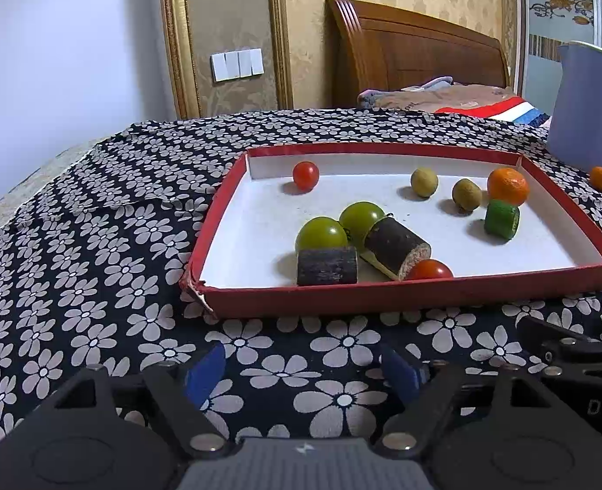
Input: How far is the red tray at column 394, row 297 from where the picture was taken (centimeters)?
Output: 17.3 centimeters.
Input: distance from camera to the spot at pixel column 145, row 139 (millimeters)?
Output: 545 millimeters.
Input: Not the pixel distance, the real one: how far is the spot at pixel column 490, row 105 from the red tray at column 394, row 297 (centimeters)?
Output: 151.9 centimeters.
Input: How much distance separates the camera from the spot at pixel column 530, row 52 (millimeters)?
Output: 2337 millimeters.
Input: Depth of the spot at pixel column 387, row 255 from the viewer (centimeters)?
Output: 19.5 centimeters.
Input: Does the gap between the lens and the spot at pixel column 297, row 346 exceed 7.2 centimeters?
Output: Yes.
